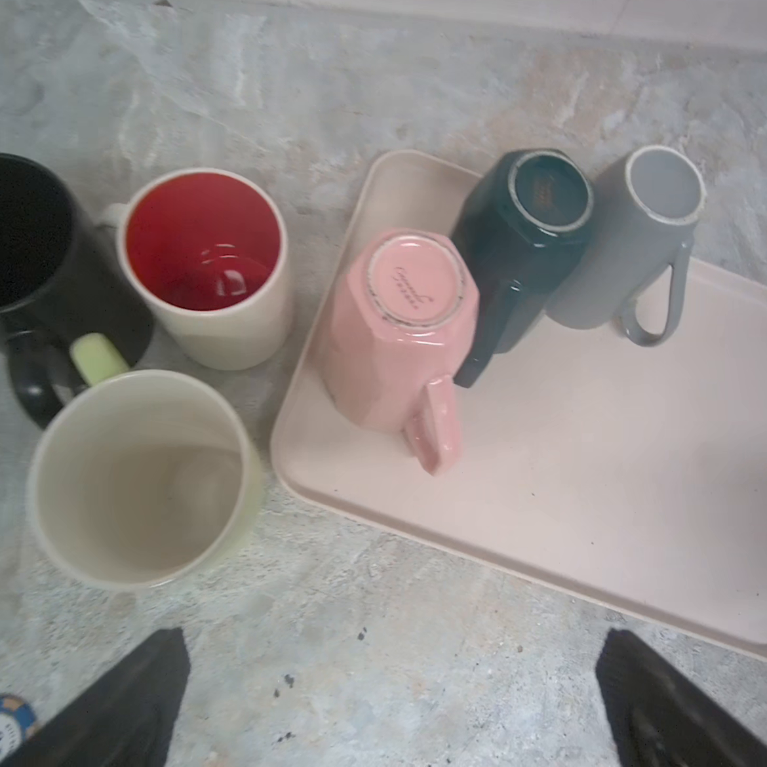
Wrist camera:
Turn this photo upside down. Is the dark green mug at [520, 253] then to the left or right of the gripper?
Left
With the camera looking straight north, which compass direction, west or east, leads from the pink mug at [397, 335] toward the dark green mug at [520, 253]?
East
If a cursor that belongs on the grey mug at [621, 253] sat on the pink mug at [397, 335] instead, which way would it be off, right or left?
Left
